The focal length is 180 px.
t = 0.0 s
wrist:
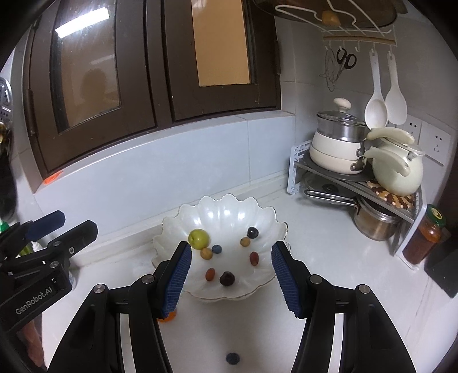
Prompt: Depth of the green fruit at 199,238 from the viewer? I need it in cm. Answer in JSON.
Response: {"answer_cm": 36.9}

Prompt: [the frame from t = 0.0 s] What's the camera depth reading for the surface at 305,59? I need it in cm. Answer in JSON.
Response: {"answer_cm": 39.3}

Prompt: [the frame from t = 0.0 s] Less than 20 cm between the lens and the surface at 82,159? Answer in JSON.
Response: {"answer": false}

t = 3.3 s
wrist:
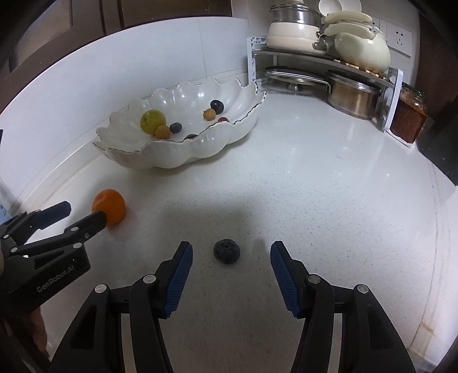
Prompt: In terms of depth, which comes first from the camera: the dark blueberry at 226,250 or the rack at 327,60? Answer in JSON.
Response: {"answer": "dark blueberry"}

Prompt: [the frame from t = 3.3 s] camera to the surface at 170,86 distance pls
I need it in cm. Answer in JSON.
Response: {"answer_cm": 34.8}

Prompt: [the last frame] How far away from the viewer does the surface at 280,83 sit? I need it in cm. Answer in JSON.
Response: {"answer_cm": 49.9}

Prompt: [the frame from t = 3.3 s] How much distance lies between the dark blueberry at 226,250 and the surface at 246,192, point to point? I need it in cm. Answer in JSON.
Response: {"answer_cm": 7.6}

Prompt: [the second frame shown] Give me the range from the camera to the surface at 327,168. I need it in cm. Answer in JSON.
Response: {"answer_cm": 21.1}

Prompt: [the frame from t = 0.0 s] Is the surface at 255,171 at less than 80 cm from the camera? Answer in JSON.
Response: {"answer": true}

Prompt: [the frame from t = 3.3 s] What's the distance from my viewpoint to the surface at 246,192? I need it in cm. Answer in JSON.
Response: {"answer_cm": 19.5}

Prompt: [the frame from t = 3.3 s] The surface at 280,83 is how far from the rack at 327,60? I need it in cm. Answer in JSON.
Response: {"answer_cm": 25.5}

